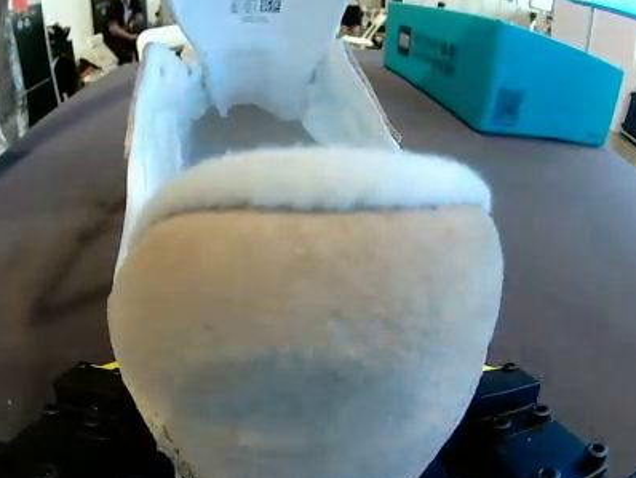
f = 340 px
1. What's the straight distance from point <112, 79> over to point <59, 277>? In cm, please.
~63.2cm
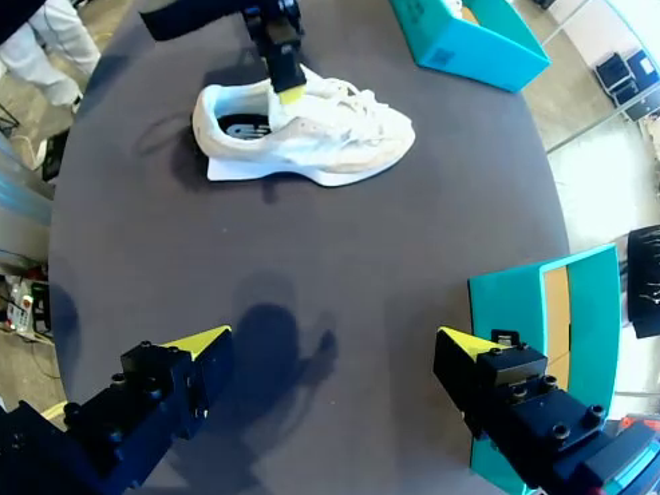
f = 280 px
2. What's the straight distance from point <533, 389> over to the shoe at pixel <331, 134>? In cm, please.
~28.0cm
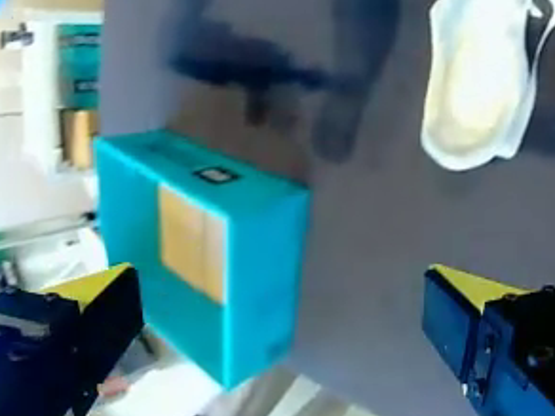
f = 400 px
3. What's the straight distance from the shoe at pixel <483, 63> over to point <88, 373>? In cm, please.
~32.3cm
